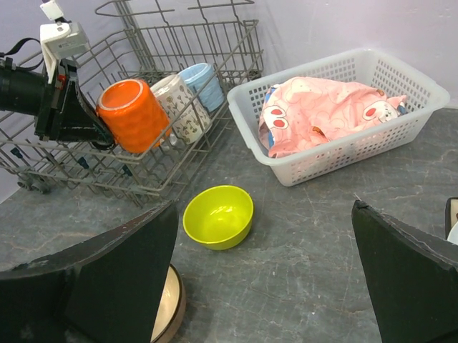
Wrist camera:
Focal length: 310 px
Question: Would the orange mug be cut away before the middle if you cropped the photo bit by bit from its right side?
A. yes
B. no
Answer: B

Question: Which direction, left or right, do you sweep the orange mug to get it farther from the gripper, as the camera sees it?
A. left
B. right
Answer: A

